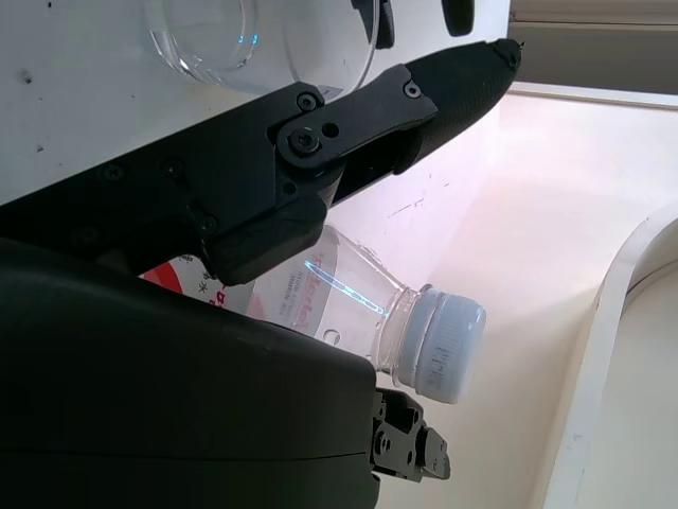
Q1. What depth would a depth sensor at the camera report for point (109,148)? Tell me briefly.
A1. Its depth is about 0.193 meters.

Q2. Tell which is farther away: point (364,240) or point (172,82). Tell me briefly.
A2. It's point (364,240).

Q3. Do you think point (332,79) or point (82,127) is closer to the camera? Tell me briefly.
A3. point (82,127)

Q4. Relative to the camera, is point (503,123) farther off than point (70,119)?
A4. yep

